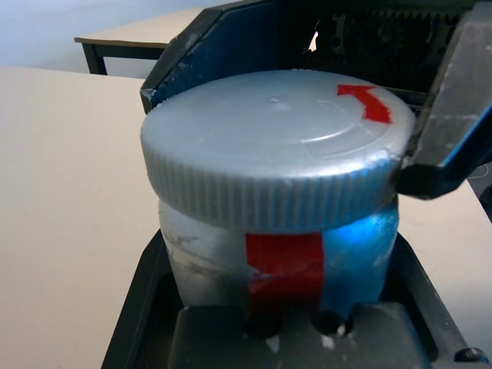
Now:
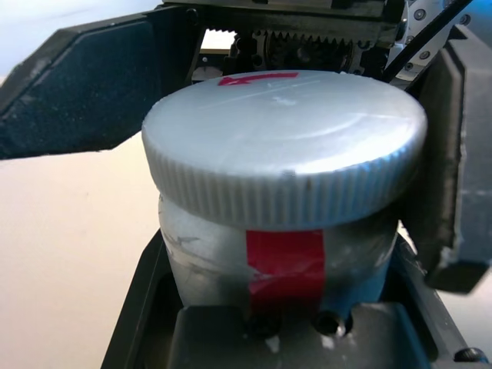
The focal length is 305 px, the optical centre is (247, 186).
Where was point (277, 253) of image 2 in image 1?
moved
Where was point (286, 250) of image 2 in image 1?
moved
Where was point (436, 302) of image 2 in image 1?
on the gripper
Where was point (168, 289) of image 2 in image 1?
on the gripper
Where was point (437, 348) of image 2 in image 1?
on the gripper
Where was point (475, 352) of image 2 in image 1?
on the gripper
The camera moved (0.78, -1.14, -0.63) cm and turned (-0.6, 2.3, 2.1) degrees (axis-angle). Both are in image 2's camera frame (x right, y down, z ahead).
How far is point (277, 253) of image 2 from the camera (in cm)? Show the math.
Same point in image 1: it moved, so can't triangulate
Depth by eye ≈ 6.4 cm
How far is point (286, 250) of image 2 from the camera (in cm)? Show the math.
Same point in image 1: it moved, so can't triangulate
Depth by eye ≈ 6.3 cm
